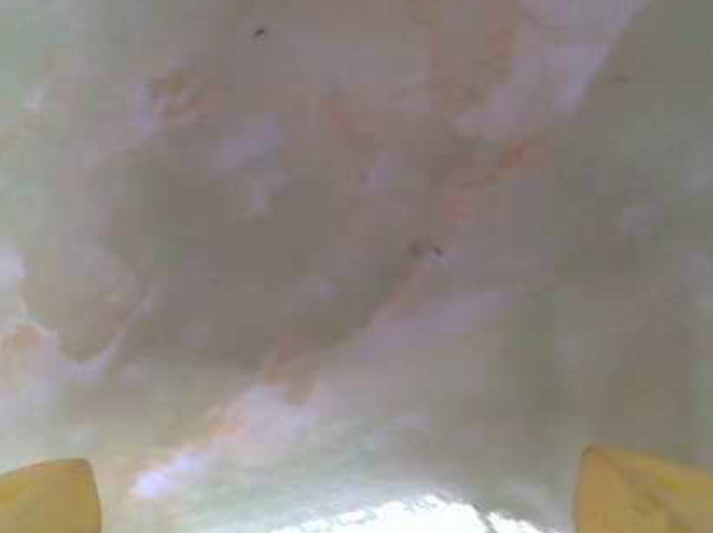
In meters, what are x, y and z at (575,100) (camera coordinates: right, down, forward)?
(0.031, -0.024, 0.097)

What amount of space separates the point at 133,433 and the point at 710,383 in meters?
0.093

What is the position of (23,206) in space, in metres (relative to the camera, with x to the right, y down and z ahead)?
(-0.058, -0.011, 0.114)

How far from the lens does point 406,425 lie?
0.360ft

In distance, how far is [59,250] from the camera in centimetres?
11.5

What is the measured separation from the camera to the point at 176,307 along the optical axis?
4.44 inches

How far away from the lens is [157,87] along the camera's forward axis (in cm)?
10.6

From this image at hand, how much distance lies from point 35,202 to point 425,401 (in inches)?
2.92

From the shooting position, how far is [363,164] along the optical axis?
10.3 cm

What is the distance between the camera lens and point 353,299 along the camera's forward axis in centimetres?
10.7

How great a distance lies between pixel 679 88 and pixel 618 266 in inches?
1.04

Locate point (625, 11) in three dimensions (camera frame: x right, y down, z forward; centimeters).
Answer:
(3.8, -3.6, 9.3)

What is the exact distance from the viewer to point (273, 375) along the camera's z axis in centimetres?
11.2

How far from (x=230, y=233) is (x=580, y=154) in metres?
0.055

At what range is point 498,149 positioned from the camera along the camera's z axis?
100 millimetres

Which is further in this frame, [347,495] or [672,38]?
[347,495]

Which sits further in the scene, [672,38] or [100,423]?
[100,423]

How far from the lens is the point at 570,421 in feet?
0.345

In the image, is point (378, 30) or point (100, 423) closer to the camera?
point (378, 30)

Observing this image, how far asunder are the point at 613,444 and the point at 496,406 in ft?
0.059

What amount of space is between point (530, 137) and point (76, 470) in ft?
0.256
